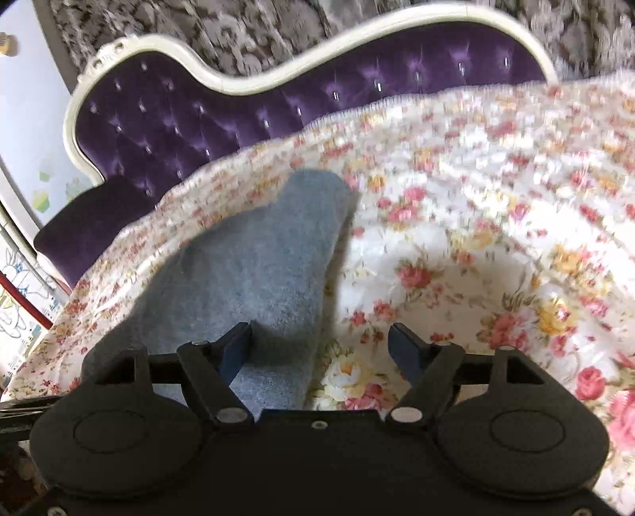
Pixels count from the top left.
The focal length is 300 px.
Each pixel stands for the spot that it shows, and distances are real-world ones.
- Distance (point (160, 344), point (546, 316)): 0.219 m
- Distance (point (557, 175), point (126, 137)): 0.911 m
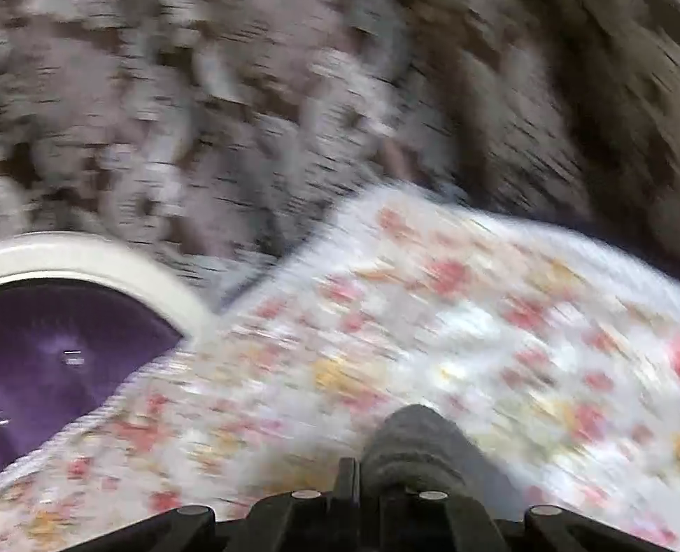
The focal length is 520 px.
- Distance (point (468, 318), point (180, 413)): 0.210 m
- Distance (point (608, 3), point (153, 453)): 0.421 m
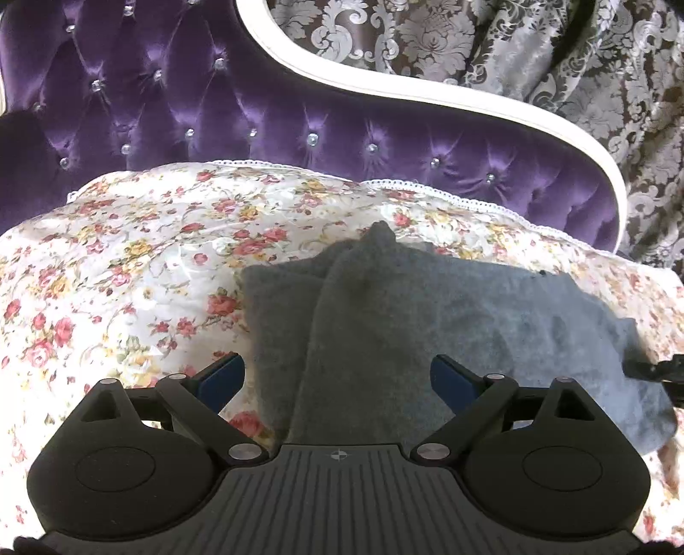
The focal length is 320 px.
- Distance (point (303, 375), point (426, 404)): 0.078 m
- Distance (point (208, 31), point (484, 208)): 0.493 m
